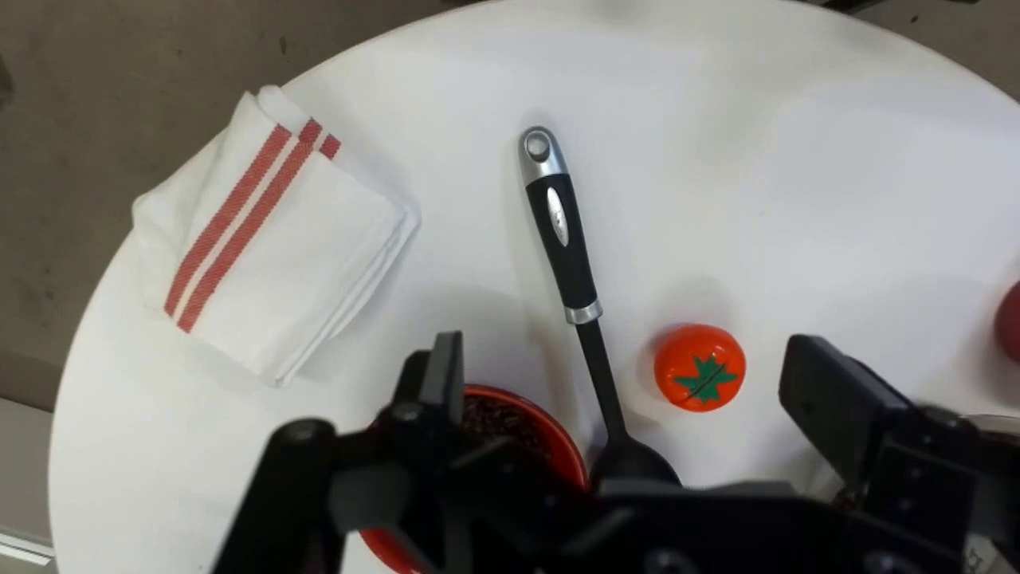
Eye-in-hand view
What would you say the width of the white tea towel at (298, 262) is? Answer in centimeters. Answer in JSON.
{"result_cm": 15.2}
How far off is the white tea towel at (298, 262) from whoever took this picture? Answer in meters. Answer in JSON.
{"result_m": 0.367}
